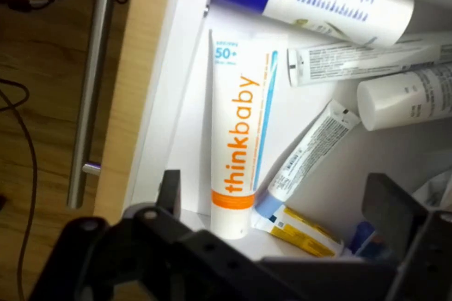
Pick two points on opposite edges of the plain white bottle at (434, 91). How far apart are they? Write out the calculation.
True size ≈ 3.5 cm
Edges: (430, 68), (439, 118)
Apparent size = √((439 − 430)² + (118 − 68)²) = 51 px
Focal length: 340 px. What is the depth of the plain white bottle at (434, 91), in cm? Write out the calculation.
Distance = focal length × true size / apparent size = 340 × 3.5 / 51 = 23.3 cm
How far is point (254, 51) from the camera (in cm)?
24.3
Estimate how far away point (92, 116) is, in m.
0.24
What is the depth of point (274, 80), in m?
0.25
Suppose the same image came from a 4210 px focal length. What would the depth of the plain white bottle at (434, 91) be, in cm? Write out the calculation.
Distance = focal length × true size / apparent size = 4210 × 3.5 / 51 = 288.9 cm
